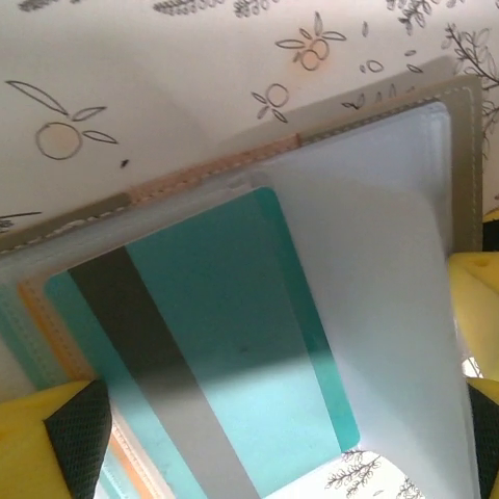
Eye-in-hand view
If the arm carries something sideways from the teal card @ (235, 343) to the orange card @ (43, 312), which direction does it move across the picture, right or left? Left.
If image x increased to the left instead, would the x of the teal card @ (235, 343) minus the x of the orange card @ (43, 312) be positive or negative? Negative.
